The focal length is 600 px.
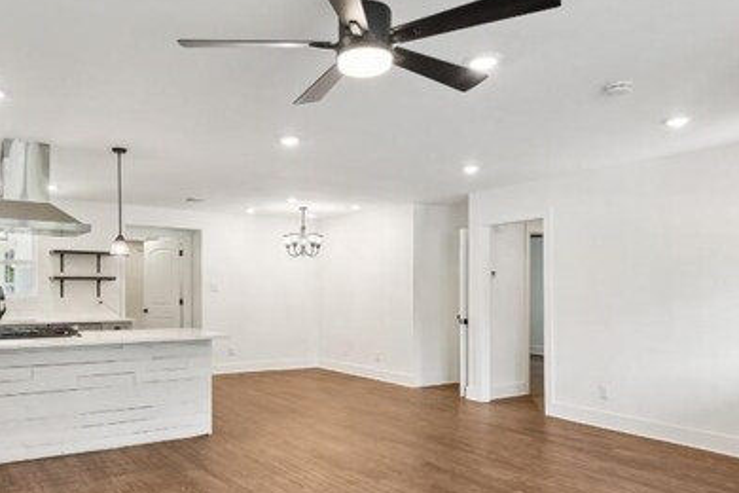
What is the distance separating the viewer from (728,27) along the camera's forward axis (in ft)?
9.29

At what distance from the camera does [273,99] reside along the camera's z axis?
3672 mm

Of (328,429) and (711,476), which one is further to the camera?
(328,429)

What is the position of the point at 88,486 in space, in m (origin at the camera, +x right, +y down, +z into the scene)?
(-1.89, 1.61, 3.83)

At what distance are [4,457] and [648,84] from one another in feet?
16.6

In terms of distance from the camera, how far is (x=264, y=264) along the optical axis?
937cm

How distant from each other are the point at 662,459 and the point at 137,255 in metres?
7.18

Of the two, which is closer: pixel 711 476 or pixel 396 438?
pixel 711 476

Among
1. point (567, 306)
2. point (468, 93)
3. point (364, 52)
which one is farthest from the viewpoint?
point (567, 306)

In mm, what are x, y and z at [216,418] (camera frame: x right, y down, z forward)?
(-1568, 1754, 5966)

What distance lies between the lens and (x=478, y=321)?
7.16 meters

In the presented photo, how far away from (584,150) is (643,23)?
2486 millimetres

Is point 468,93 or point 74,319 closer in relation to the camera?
point 468,93

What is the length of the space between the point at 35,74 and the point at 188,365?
2.89 meters

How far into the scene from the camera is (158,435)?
4.99 m

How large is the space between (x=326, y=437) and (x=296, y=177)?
102 inches

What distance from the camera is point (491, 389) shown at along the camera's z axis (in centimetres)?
721

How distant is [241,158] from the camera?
5.28 m

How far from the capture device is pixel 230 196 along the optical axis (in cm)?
741

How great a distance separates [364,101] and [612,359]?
3607 millimetres

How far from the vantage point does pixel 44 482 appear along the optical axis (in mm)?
3885

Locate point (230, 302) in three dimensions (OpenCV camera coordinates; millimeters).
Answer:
(-2146, 857, 9011)

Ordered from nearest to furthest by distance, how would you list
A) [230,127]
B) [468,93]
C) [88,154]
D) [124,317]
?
[468,93], [230,127], [88,154], [124,317]
